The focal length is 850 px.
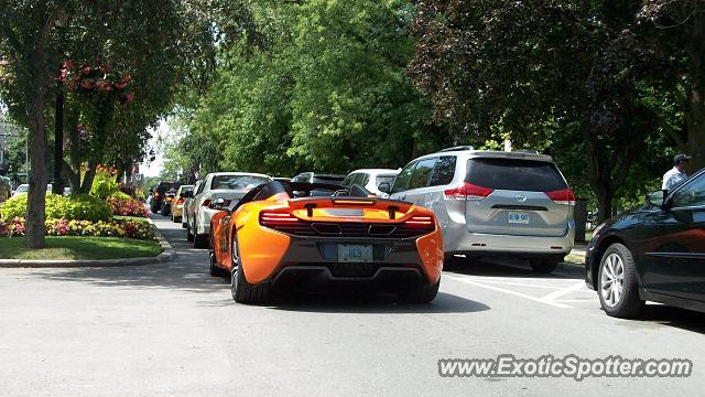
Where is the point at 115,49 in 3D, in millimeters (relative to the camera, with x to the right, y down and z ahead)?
(-3825, -2405, 13617)

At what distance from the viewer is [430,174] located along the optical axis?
1407 cm

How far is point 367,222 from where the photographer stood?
855 cm

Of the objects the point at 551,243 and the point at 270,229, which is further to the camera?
the point at 551,243

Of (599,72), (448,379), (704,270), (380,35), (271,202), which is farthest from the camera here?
(380,35)

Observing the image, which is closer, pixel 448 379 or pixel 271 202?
pixel 448 379

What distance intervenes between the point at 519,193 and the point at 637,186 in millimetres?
28888

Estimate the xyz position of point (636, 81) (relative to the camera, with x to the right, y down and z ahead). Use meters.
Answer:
(5.87, -2.43, 17.50)

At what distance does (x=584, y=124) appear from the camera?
66.2 feet

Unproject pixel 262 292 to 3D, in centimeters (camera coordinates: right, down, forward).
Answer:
(-95, 99, 891)

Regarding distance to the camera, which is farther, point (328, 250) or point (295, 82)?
point (295, 82)

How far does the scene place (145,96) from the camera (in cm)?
1856

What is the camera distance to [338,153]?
3641 cm

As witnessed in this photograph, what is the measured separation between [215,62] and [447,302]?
27.5 feet

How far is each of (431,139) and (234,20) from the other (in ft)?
58.7

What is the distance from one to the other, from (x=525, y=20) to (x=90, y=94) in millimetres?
10440

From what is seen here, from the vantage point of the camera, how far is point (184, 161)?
2825 inches

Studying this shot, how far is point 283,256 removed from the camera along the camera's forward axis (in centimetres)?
834

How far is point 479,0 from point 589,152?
26.1 feet

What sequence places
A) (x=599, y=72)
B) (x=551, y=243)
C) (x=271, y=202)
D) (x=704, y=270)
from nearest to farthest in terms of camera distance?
1. (x=704, y=270)
2. (x=271, y=202)
3. (x=551, y=243)
4. (x=599, y=72)

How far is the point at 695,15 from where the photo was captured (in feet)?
55.8

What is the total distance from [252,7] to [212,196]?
12.9 ft

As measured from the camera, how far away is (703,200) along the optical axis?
7.71 m
